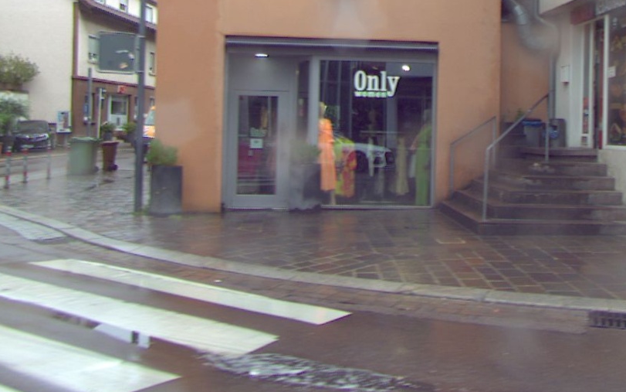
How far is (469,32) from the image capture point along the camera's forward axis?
43.2 feet

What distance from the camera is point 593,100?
12665 mm

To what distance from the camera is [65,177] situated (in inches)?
850

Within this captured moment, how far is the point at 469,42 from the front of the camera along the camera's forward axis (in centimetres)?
1317

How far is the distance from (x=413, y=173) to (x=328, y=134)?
5.52 ft

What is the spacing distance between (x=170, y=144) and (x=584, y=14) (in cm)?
737

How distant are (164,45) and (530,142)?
6.35 m

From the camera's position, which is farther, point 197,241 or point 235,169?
point 235,169

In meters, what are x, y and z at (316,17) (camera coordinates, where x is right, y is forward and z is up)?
(0.07, 13.03, 2.97)

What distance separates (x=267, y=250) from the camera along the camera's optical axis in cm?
1390

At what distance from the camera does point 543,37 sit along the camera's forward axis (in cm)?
1344

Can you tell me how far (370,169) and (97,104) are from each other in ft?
104

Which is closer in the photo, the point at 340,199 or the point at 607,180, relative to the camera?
the point at 607,180

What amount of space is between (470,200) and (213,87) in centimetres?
478

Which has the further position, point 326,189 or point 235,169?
point 235,169

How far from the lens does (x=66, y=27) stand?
39.1 metres

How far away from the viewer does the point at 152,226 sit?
10.6 m

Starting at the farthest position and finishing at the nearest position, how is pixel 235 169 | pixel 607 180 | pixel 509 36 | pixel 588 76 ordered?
1. pixel 235 169
2. pixel 509 36
3. pixel 588 76
4. pixel 607 180

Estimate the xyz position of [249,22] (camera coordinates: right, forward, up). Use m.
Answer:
(-1.08, 12.98, 2.88)

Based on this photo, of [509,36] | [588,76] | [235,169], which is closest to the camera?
[588,76]

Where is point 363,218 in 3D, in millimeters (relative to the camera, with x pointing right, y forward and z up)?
(914, 13569, -368)

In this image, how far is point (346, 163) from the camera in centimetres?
1366

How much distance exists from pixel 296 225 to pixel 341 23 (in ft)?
11.3
